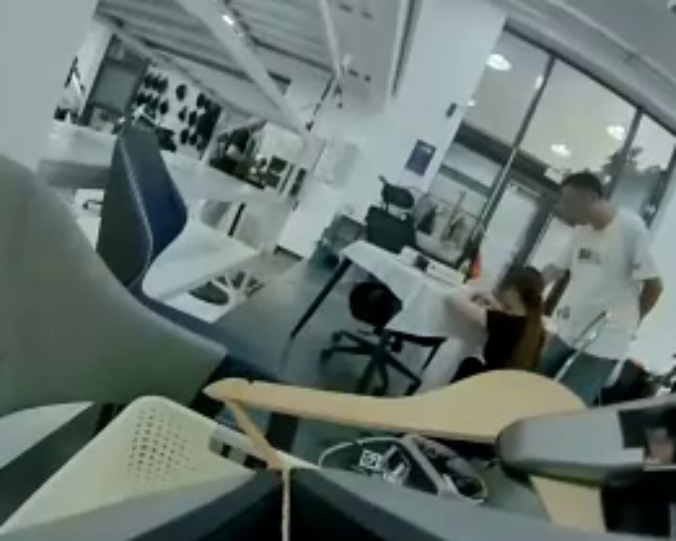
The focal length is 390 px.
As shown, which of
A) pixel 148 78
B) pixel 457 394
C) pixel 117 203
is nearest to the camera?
pixel 457 394

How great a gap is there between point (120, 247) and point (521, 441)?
55.9cm

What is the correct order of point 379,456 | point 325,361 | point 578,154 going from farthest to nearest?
point 578,154, point 325,361, point 379,456

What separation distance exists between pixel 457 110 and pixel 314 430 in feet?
15.92

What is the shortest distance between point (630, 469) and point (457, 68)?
5.79 metres

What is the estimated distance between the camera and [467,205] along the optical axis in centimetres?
542.0

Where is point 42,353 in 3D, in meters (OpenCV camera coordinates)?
(-0.293, 0.083, 0.321)

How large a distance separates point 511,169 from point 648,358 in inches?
145.98

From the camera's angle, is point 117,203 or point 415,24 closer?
point 117,203

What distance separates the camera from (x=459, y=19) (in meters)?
4.82

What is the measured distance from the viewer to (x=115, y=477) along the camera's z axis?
0.35m

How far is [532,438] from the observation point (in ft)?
0.58

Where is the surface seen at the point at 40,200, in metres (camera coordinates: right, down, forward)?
(-0.271, -0.067, 0.296)

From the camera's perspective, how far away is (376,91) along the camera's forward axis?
15.547ft

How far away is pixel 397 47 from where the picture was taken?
342.6cm

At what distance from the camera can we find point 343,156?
198.28 inches

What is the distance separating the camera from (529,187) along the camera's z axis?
5.37 metres

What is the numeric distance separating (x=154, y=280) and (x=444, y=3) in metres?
5.53

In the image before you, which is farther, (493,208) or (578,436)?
(493,208)

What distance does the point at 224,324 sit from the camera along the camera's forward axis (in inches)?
84.27

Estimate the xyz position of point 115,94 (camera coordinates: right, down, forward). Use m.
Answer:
(-2.910, -2.391, 4.458)

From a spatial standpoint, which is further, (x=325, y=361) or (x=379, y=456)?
(x=325, y=361)

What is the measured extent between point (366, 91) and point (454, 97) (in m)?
1.20
